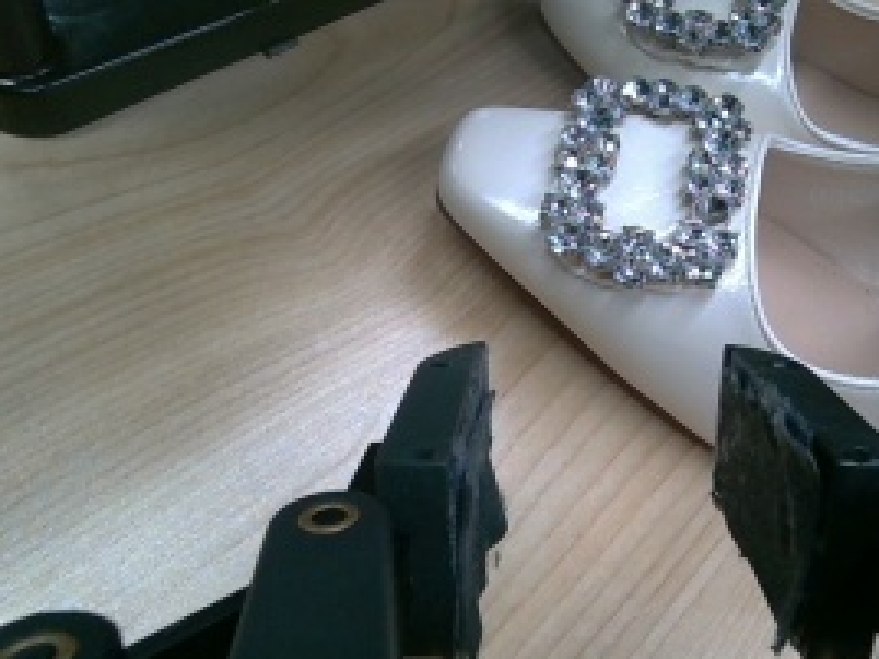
### Which would the camera see as farther away: the rhinestone buckle at pixel (634, 257) or the shoe at pixel (854, 67)?
The shoe

### How much is the width of the rhinestone buckle at pixel (634, 257), in centimeters?
4.0cm

